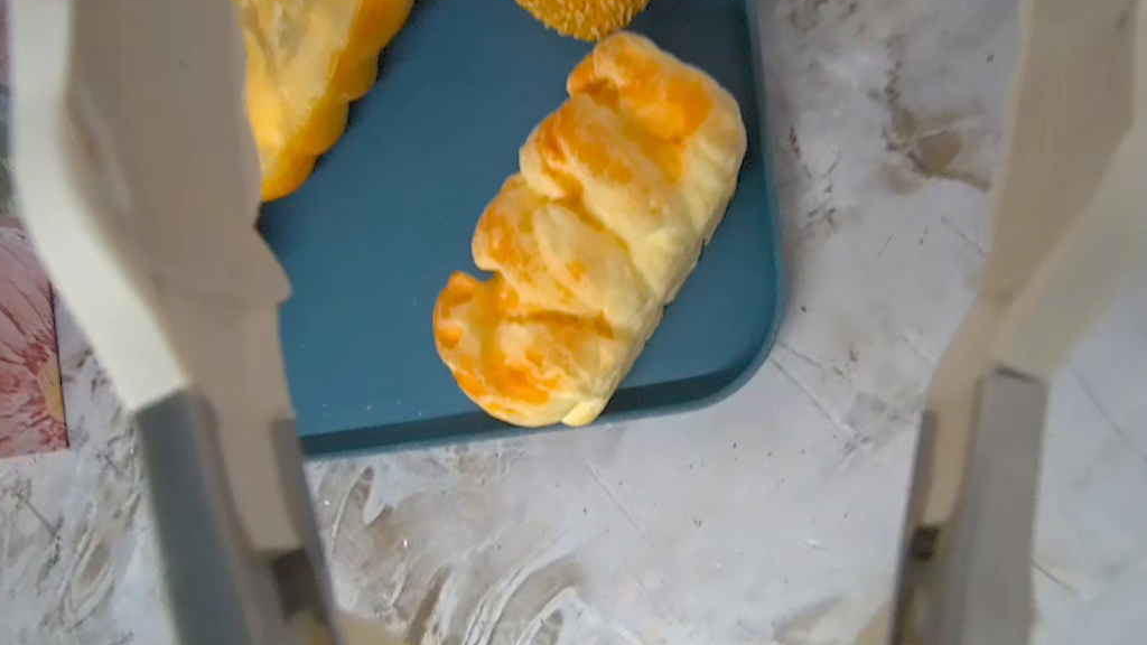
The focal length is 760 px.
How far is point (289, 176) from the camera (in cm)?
27.3
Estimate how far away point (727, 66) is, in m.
0.24
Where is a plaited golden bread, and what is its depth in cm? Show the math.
Pixel: (598, 224)
Opposite edges: (487, 411), (690, 66)
Size in pixels = sqrt((690 - 487)^2 + (411 - 66)^2) = 400 px
Real size: about 10.7 cm
Distance = focal length * real size / size in pixels = 760 * 10.7 / 400 = 20.3 cm
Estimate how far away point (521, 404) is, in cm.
22.2
